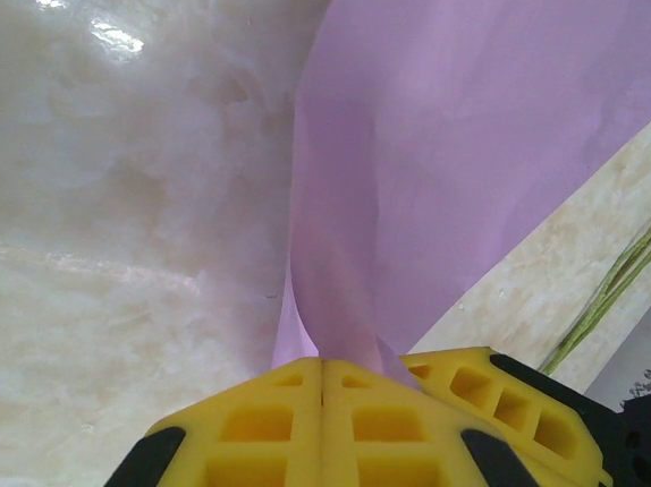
Query: Distance from the jaw tips to the lilac paper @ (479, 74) along the approach axis?
Result: 17.5 centimeters
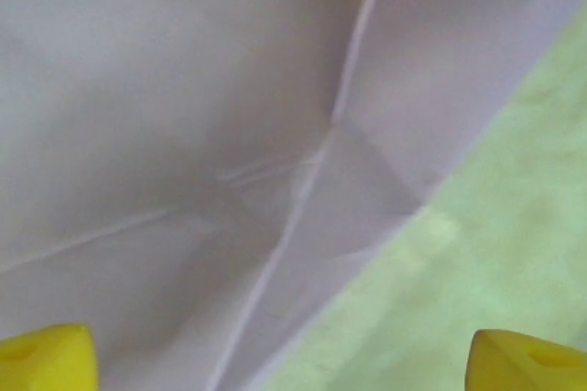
Query: Distance from the jaw tips to the paper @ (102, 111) along the approach axis?
Result: 7.9 centimeters
